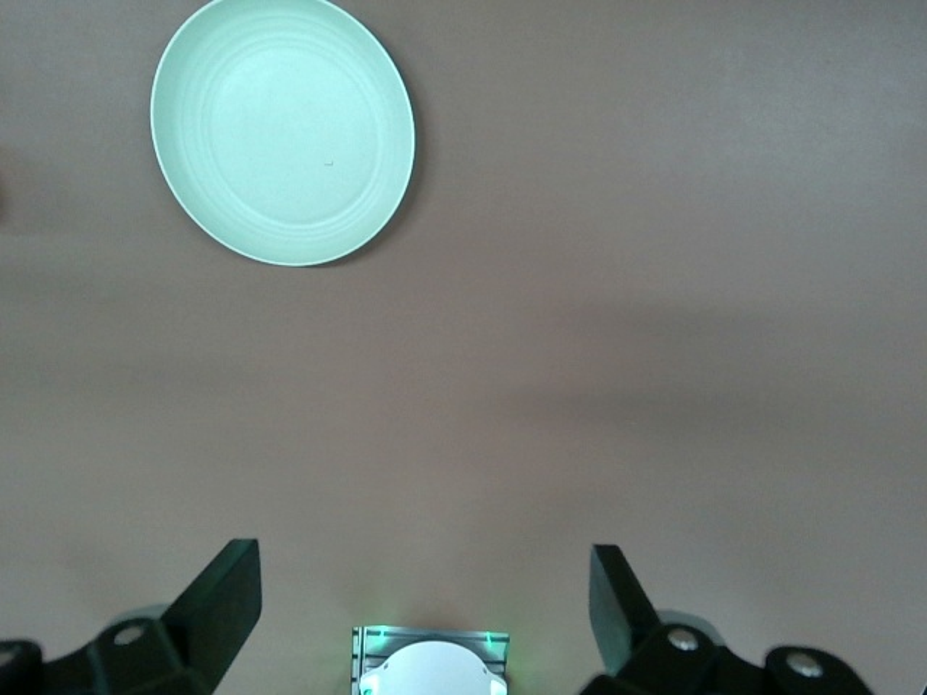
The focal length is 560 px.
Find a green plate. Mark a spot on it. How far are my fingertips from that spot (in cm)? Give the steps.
Where the fingertips would meet: pixel (430, 553), depth ≈ 16.4 cm
Green plate: pixel (283, 131), depth ≈ 50.3 cm
Ahead = object depth - fingertip depth = 50.3 - 16.4 = 33.9 cm
Right of the fingertips ≈ -15.5 cm
Down from the fingertips ≈ -25.7 cm
Straight-line distance = sqrt(ahead^2 + right^2 + down^2) = sqrt(33.9^2 + (-15.5)^2 + (-25.7)^2) = 45.3 cm
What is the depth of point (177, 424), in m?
0.60
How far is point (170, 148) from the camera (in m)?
0.49
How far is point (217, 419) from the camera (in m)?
0.60
